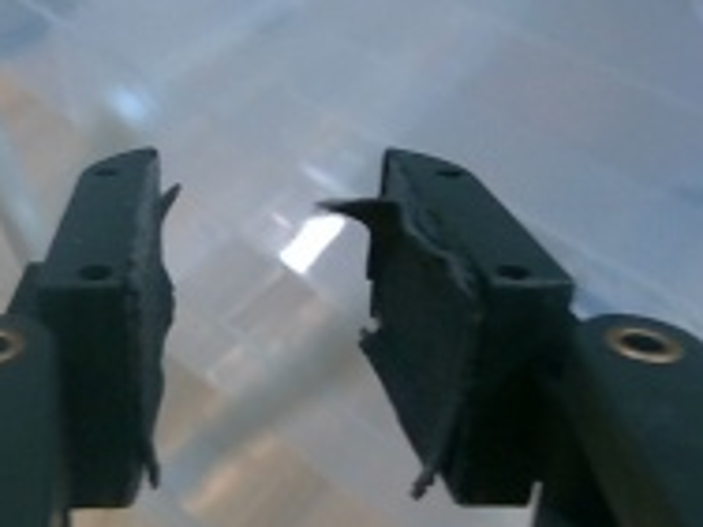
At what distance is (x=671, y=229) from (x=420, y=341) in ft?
0.91

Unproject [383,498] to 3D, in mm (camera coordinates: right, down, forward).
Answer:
(10, 86, 304)

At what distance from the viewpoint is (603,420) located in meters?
0.07

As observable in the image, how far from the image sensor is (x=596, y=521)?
0.08m

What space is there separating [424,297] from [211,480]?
8.93 inches

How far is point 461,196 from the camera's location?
3.98 inches

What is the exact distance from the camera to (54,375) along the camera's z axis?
68 millimetres

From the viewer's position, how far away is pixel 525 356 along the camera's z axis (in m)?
0.09

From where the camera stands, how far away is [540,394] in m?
0.09

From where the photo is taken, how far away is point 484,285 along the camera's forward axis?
0.08 m

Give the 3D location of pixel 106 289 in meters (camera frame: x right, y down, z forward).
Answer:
(-0.023, 0.003, 0.075)

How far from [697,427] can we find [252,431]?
0.26 meters

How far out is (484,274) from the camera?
83 mm

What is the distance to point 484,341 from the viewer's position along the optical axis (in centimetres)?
8.3

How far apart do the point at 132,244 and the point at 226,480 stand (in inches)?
9.18

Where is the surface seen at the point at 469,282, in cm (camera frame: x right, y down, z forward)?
(1.1, 0.2, 8.5)
